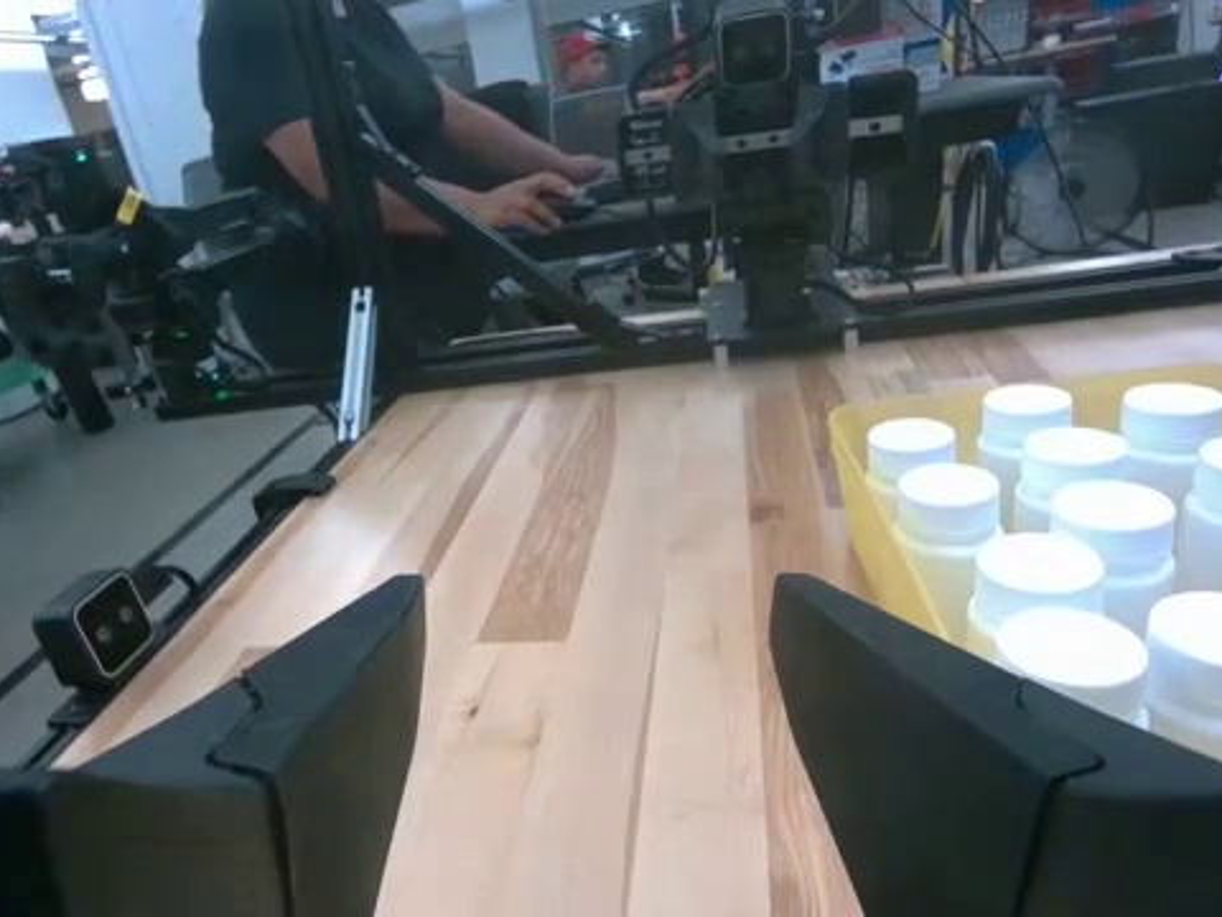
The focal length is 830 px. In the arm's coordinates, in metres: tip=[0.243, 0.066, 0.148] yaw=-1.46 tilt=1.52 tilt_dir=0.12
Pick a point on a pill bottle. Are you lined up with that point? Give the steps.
Pill bottle: at (945, 526)
Going straight down, the gripper lands: below the image
Offset right in the image: about 0.134 m
Offset up in the image: about 0.182 m
Image right, in the arm's axes = (cos(yaw), sin(yaw)) = (cos(-1.46), sin(-1.46)) = (0.111, -0.994)
Image up, in the arm's axes = (-sin(yaw), cos(yaw)) = (0.994, 0.111)
Move = offset right * image right + offset up * image up = 0.134 * (0.111, -0.994) + 0.182 * (0.994, 0.111) = (0.196, -0.113) m
Goal = tip + move = (0.243, 0.066) + (0.196, -0.113) = (0.439, -0.047) m
Length of the move = sqrt(0.196^2 + (-0.113)^2) = 0.226 m
Lined up (within 0.02 m)? 0.226 >= 0.02, so no
